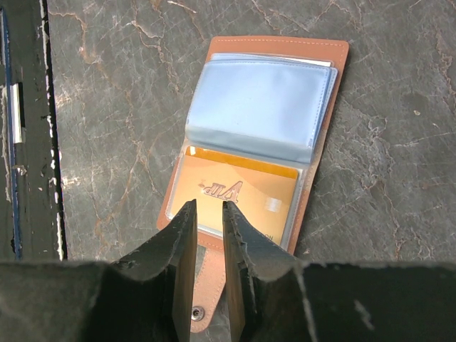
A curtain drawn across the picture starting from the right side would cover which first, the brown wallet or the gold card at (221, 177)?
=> the brown wallet
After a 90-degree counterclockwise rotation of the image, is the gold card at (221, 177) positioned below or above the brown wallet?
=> below
